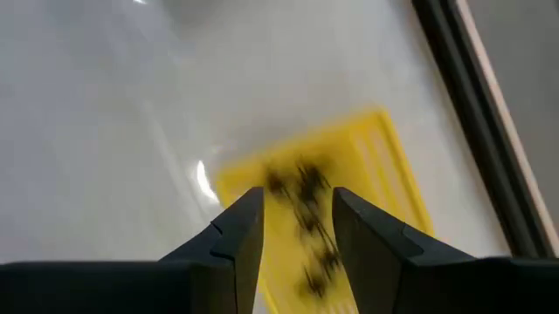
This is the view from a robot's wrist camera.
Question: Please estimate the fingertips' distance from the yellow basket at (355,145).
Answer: 12.5 cm

